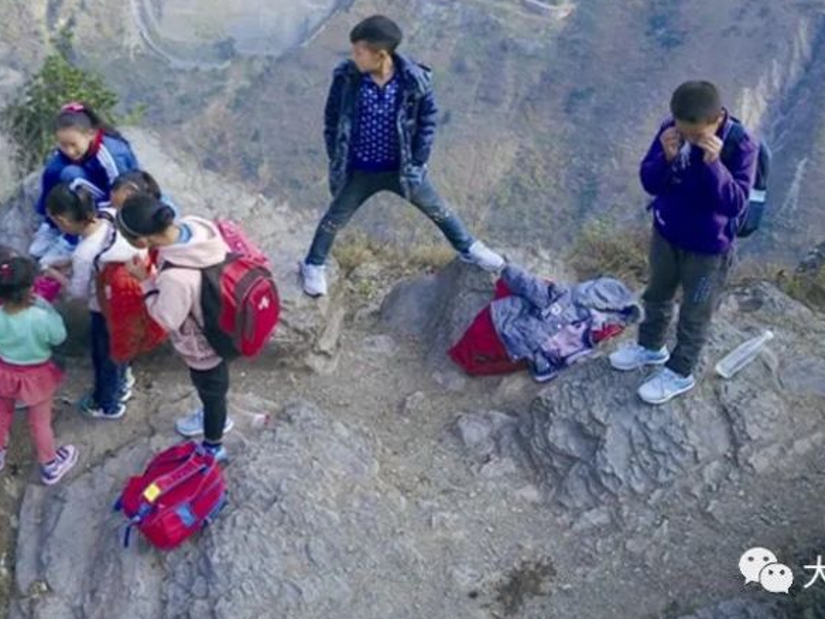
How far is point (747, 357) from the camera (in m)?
5.102
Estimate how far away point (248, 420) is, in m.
5.070
